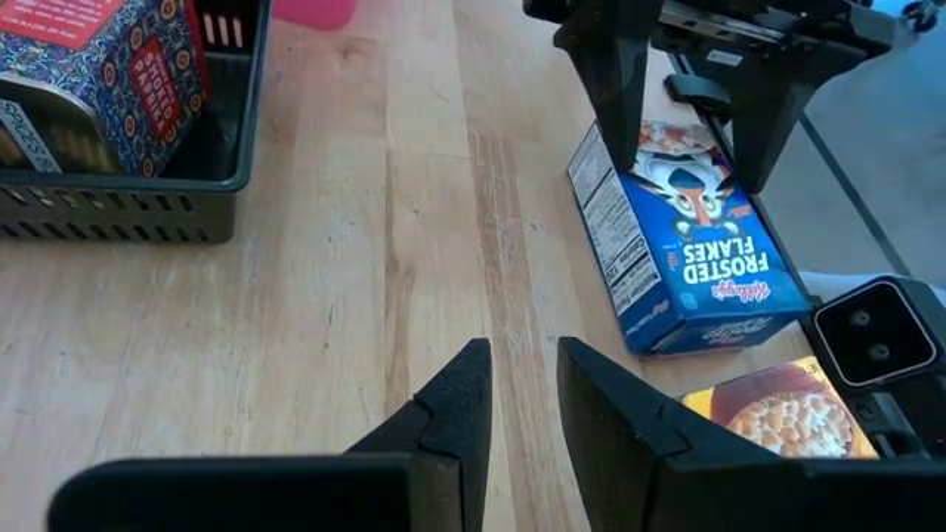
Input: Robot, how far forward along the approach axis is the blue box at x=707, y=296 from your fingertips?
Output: 9.3cm.
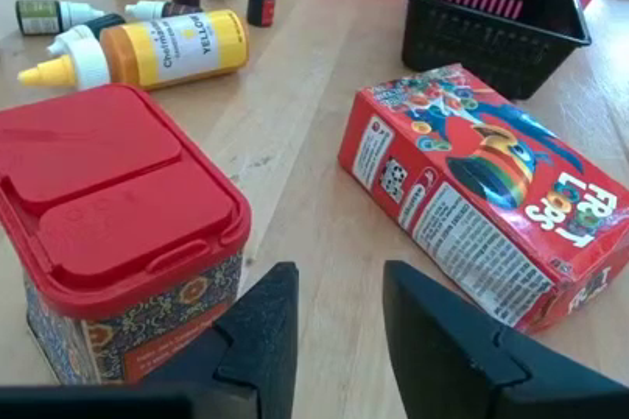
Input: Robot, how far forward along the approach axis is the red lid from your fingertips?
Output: 0.8cm.
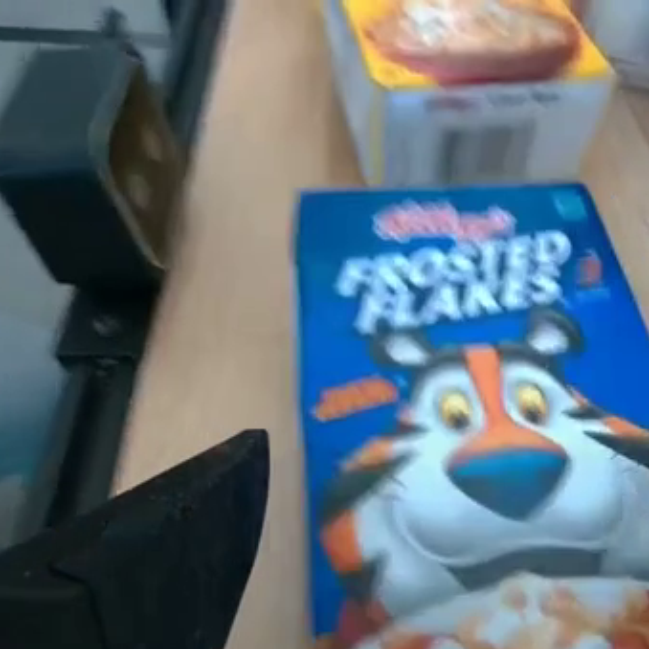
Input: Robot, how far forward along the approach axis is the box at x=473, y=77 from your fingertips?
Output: 9.1cm.
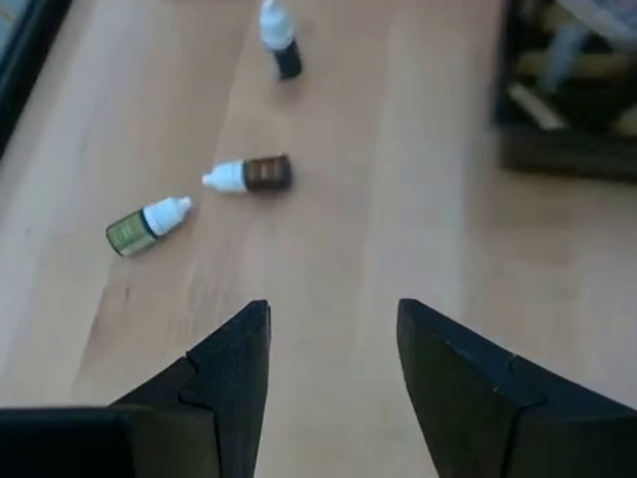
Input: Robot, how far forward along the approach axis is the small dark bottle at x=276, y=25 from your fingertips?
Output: 16.4cm.
